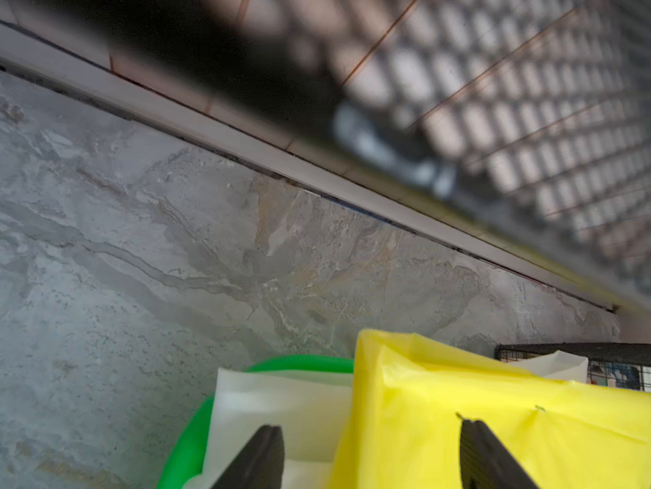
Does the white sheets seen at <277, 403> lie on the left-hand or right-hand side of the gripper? left
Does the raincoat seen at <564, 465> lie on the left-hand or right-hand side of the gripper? right
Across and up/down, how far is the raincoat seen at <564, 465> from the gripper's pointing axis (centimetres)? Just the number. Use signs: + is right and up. 11.8, -11.5
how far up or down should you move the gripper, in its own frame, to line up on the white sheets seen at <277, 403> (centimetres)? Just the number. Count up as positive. -3.9
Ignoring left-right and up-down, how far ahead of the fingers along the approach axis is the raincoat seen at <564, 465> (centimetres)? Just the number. 5.9
